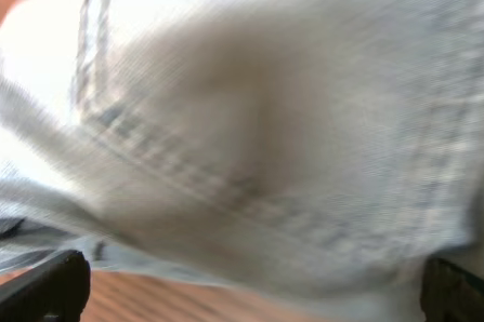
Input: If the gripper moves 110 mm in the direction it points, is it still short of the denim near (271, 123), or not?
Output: No.
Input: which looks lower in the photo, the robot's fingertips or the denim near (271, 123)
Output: The robot's fingertips.
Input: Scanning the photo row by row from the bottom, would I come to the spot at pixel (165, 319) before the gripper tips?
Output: Yes.
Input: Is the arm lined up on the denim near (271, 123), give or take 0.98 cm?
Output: No.
